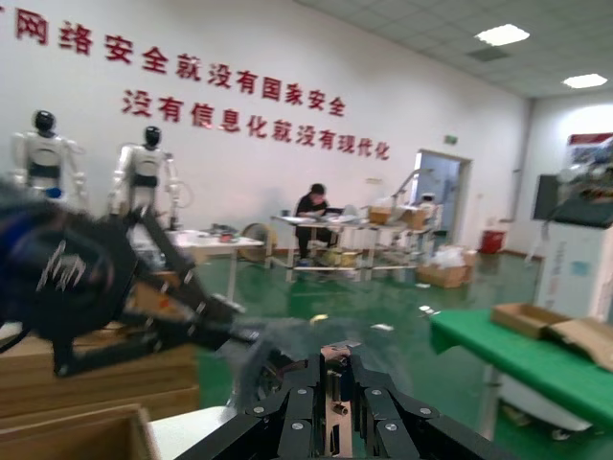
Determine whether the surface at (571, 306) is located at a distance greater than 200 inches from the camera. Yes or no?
no
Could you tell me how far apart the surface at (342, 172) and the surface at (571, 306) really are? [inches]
Somewhere around 195.0 inches.
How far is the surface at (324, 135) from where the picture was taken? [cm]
Looks like 634.9 centimeters.
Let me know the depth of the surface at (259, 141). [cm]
It's about 578.7 centimeters away.
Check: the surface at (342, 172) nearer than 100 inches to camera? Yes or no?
no
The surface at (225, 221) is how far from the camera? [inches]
I'd say 224.9 inches.
